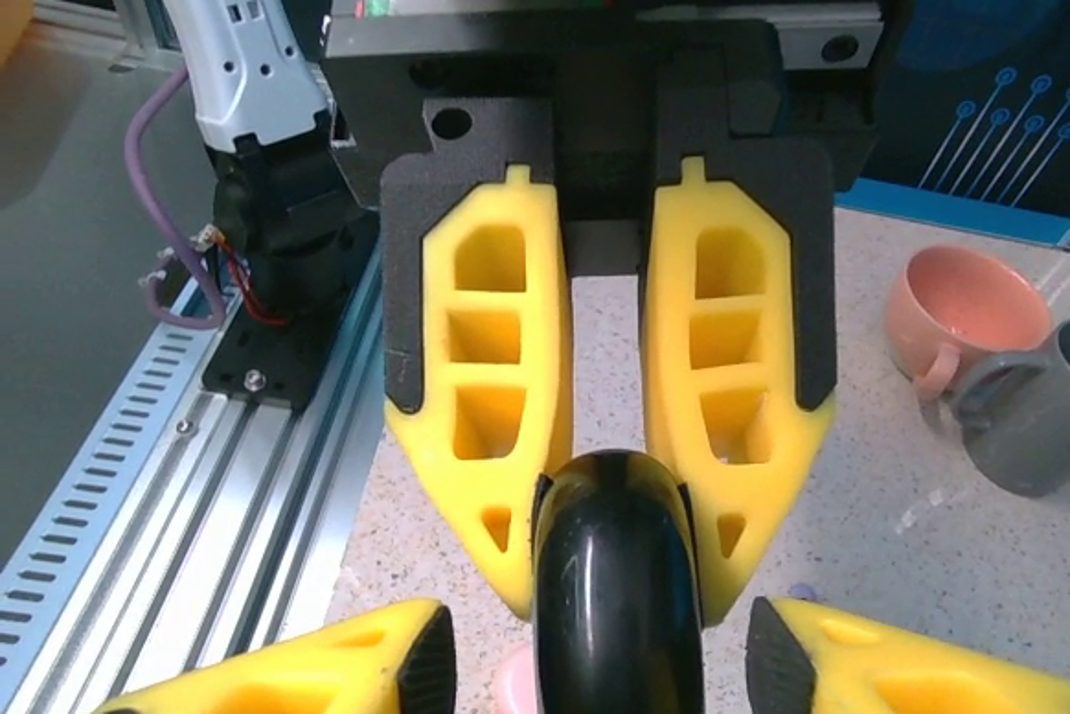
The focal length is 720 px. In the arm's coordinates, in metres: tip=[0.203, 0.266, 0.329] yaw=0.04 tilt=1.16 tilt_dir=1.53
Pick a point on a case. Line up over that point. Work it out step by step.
Case: at (620, 657)
Where the gripper would land: (601, 635)
Gap right in the image ≈ -0.001 m
Gap up in the image ≈ -0.007 m
Image right, in the arm's axes = (cos(yaw), sin(yaw)) = (cos(0.04), sin(0.04)) = (0.999, 0.040)
Image up, in the arm's axes = (-sin(yaw), cos(yaw)) = (-0.040, 0.999)
Move = gap right × image right + gap up × image up = -0.001 × (0.999, 0.040) + (-0.007) × (-0.040, 0.999) = (-0.001, -0.007) m
Target = tip + move = (0.203, 0.266) + (-0.001, -0.007) = (0.202, 0.259) m
Length of the move = √((-0.001)² + (-0.007)²) = 0.007 m
Lined up to begin with (within 0.02 m)? 0.007 < 0.02, so yes
